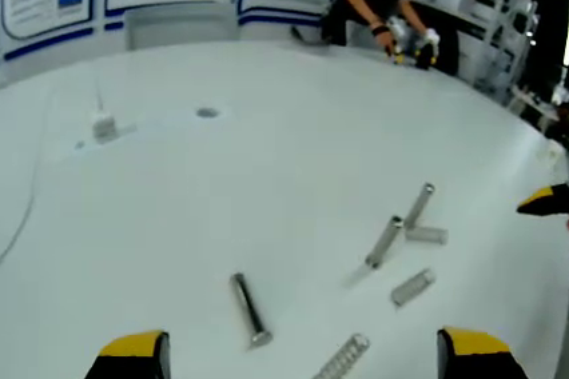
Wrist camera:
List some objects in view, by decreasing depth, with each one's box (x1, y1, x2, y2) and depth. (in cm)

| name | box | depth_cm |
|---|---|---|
| white storage box | [501, 28, 526, 55] | 203.6 |
| white storage box | [469, 1, 497, 23] | 193.9 |
| grey chair | [124, 3, 239, 51] | 70.2 |
| metal bolt | [403, 183, 435, 230] | 27.2 |
| metal bolt | [365, 215, 403, 270] | 24.7 |
| metal bolt | [230, 272, 272, 347] | 17.8 |

